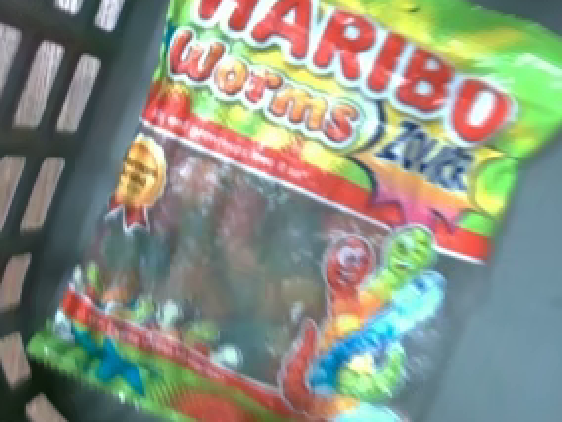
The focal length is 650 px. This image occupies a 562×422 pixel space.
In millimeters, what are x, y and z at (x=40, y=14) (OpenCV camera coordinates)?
(-63, -52, 177)

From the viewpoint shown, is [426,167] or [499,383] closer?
[426,167]

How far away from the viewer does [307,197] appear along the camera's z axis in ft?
0.684

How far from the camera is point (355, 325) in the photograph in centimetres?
21.5

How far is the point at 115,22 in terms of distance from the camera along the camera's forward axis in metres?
0.214

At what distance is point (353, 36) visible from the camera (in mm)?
209

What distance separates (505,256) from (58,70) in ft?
0.532

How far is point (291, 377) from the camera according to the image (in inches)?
8.58

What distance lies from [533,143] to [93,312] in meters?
0.162

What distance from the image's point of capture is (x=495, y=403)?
232 mm

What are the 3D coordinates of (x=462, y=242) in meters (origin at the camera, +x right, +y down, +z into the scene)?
(0.061, 0.011, 0.212)

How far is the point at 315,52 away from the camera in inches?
8.20

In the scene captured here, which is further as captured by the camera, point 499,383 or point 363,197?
point 499,383

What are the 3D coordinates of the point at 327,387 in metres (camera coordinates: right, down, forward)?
(0.016, 0.061, 0.218)

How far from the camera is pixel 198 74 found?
211 millimetres

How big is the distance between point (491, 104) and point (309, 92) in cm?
6.0

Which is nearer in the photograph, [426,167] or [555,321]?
[426,167]

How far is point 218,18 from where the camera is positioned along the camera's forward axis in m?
0.211

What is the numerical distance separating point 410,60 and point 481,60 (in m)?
0.025

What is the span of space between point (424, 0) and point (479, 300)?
0.352ft

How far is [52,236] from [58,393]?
5.6 cm
